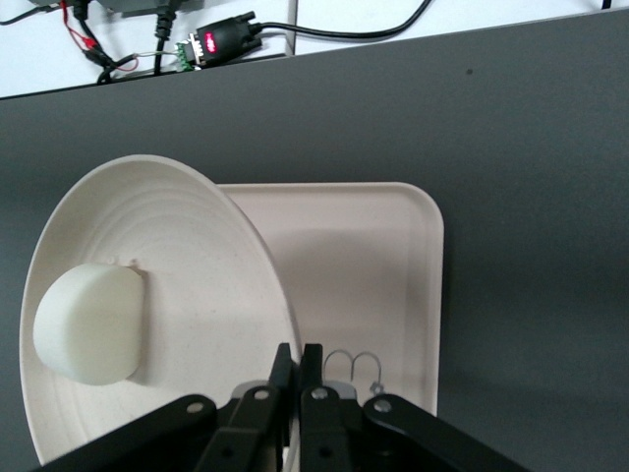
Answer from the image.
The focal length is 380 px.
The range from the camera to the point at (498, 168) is 0.269 m.
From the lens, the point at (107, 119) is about 0.393 m away.
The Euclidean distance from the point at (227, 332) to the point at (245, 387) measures 0.050 m.
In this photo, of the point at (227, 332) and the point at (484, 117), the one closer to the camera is the point at (227, 332).
